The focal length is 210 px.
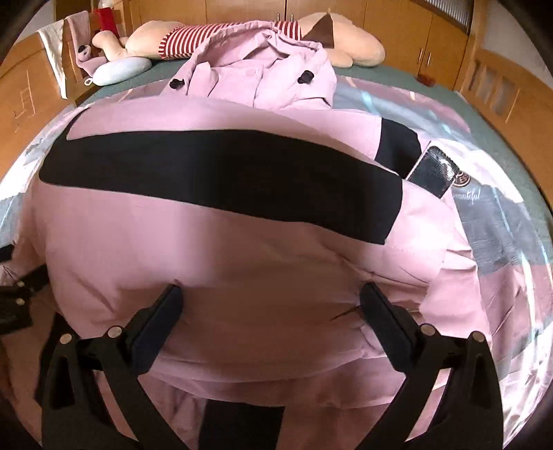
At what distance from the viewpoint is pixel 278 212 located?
99 mm

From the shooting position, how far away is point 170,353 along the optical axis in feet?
0.29

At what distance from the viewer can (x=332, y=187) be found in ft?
0.32

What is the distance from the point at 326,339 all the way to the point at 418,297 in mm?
61

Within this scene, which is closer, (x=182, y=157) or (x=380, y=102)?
(x=182, y=157)

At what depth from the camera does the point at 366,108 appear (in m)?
0.31

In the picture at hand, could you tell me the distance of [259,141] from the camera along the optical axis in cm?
9.9

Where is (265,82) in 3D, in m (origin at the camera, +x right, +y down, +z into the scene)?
(-0.009, -0.177, 0.219)

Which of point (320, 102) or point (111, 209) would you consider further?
point (320, 102)

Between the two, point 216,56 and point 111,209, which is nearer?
point 111,209

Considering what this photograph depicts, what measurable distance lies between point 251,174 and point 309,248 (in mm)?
44

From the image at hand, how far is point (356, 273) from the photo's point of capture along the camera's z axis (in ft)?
0.34

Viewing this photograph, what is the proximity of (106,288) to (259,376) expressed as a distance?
9.9 centimetres

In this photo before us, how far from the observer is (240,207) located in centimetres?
9.9

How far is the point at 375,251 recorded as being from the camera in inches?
3.87

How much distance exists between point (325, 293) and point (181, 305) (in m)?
0.07

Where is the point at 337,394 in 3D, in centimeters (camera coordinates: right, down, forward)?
(3.3, 8.7, 8.1)
